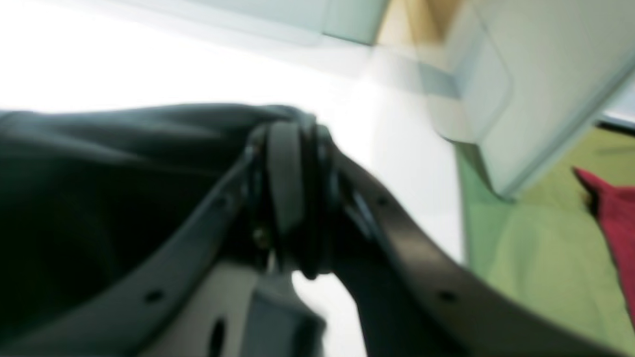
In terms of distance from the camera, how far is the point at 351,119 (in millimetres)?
528

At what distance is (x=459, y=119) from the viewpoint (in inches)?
22.98

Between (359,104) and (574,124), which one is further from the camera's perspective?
(359,104)

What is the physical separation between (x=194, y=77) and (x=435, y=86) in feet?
1.345

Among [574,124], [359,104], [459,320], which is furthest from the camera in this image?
[359,104]

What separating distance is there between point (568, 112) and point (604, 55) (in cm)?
6.2

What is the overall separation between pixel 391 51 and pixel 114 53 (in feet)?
1.581

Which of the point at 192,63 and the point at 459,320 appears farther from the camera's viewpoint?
the point at 192,63

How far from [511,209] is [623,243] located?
150mm

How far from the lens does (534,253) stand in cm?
43.2

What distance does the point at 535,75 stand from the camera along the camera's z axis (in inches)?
17.38

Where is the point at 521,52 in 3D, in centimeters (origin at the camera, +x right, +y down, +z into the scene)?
(26.9, -16.6, 47.6)

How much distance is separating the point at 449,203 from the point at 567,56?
0.677 ft

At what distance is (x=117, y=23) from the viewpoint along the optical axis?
561mm

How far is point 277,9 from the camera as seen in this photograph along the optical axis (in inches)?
26.17

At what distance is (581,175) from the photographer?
21.25 inches

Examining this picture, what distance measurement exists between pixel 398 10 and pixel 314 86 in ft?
1.330

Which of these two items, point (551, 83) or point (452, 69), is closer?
point (551, 83)

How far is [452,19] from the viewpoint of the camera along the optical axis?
711 millimetres

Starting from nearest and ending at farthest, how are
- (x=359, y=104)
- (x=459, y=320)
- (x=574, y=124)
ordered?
(x=459, y=320), (x=574, y=124), (x=359, y=104)

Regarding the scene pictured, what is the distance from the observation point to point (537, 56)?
444mm

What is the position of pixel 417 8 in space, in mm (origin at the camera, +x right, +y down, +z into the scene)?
(240, -411, 861)

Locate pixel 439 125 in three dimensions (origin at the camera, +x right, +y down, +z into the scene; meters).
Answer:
(0.188, -0.082, 0.561)
